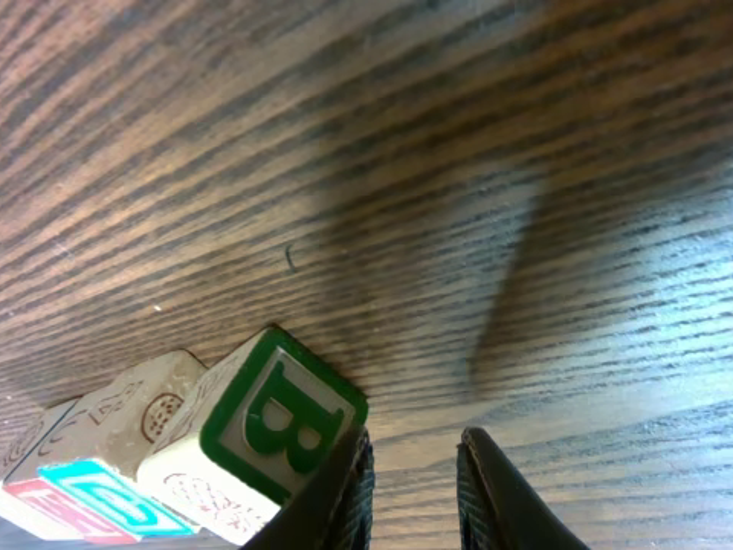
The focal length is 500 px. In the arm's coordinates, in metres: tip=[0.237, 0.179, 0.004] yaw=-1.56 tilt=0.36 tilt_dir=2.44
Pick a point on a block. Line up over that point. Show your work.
Block: pixel (272, 407)
Spot straight below the gripper: (427, 396)
Gap right in the image ≈ -0.028 m
Gap up in the image ≈ 0.004 m
Image right, in the arm's axes = (cos(yaw), sin(yaw)) = (cos(-1.56), sin(-1.56)) = (0.011, -1.000)
Image up, in the arm's axes = (-sin(yaw), cos(yaw)) = (1.000, 0.011)
Move = gap right × image right + gap up × image up = -0.028 × (0.011, -1.000) + 0.004 × (1.000, 0.011) = (0.004, 0.028) m
Goal = tip + move = (0.237, 0.179) + (0.004, 0.028) = (0.241, 0.207) m
Length of the move = √(0.004² + 0.028²) = 0.028 m
Lined up before moving (within 0.02 m)? 0.028 ≥ 0.02, so no
